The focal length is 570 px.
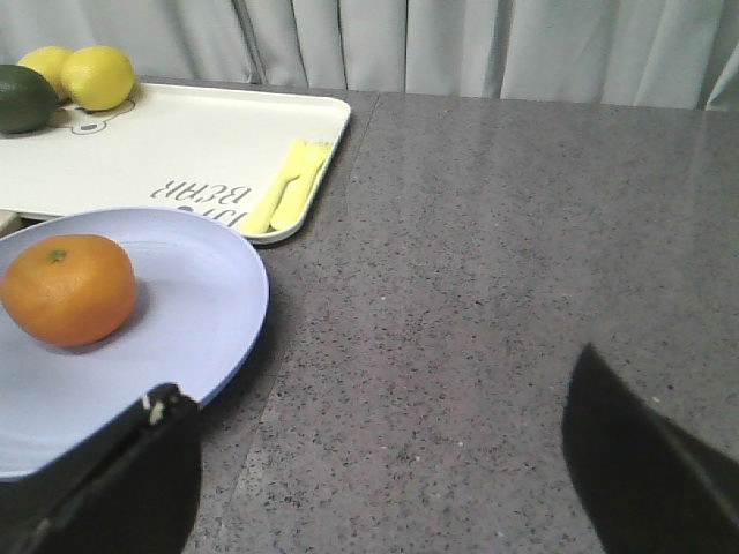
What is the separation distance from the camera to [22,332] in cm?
38.3

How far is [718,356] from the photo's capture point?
1.190 ft

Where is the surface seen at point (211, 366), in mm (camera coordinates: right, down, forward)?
(-94, 63, 350)

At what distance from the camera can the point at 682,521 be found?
0.247 ft

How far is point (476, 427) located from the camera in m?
0.323

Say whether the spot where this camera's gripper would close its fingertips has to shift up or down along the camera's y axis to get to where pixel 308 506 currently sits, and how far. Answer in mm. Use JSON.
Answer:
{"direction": "down", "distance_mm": 90}

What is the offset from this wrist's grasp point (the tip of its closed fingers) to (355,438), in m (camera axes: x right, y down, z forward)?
(-0.009, 0.065, 0.201)

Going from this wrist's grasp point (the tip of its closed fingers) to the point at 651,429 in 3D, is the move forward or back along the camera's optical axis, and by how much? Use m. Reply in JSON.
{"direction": "back", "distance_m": 0.029}

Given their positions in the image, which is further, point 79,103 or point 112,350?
point 79,103

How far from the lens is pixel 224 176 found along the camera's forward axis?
1.752 feet

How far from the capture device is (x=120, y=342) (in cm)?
37.3

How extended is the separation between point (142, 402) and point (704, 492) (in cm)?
8.8

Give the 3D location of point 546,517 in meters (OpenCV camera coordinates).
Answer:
(0.089, 0.125, 0.283)

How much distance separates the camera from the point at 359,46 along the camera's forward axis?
67.1 centimetres

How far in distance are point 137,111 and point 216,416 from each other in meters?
0.439

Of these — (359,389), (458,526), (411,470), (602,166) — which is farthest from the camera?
(602,166)

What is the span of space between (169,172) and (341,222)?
182 mm

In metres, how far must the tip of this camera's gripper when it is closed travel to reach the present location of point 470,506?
0.199

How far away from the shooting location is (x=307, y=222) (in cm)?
48.0

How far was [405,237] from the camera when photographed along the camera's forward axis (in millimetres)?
463

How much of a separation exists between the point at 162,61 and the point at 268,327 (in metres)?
0.492

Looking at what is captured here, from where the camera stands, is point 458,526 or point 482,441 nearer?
point 458,526

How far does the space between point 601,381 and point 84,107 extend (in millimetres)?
657

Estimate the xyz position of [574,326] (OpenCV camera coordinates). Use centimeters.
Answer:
(14.0, 4.2, 38.3)

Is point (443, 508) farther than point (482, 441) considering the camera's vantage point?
No

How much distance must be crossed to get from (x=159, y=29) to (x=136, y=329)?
0.466 metres

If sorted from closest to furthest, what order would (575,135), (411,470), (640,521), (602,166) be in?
(640,521) < (411,470) < (602,166) < (575,135)
